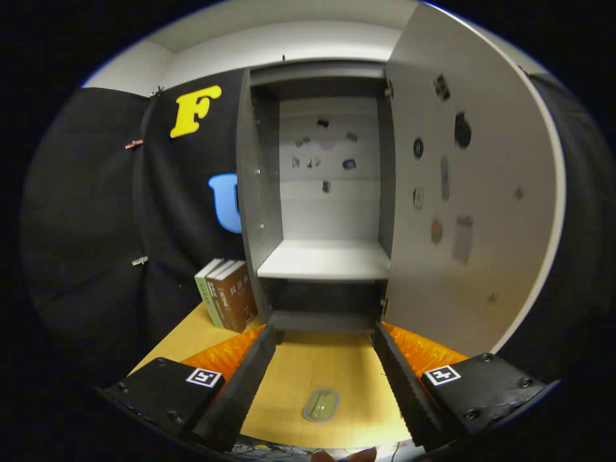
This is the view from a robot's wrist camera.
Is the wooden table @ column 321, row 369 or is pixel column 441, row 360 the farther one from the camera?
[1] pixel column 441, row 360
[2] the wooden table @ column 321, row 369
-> 2
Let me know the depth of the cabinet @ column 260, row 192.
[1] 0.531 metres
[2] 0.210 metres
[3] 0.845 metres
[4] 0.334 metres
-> 1
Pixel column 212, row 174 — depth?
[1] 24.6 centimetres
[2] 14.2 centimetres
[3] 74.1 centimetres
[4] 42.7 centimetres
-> 3
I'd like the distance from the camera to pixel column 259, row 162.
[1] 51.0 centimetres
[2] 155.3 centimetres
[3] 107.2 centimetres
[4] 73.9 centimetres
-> 1
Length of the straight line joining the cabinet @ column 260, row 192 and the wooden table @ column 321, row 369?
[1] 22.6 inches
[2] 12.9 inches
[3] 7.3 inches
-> 1
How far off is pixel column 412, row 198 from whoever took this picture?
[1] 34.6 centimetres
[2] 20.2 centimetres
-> 1
